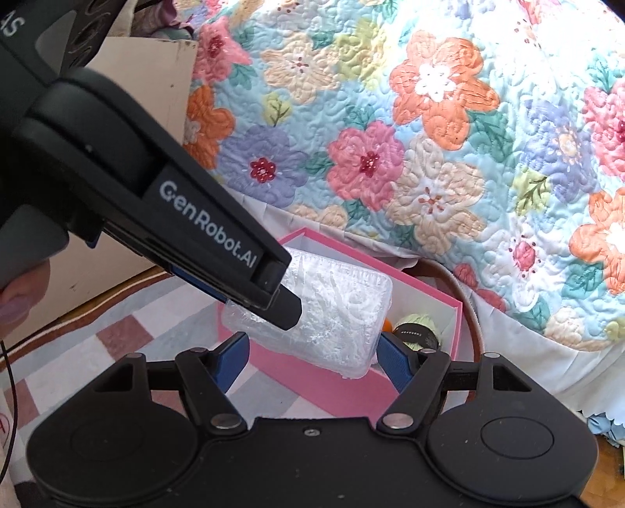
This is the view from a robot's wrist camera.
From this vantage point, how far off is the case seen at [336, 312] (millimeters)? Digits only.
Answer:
139
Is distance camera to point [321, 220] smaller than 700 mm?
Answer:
yes
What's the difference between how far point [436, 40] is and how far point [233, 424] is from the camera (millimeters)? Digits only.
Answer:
236
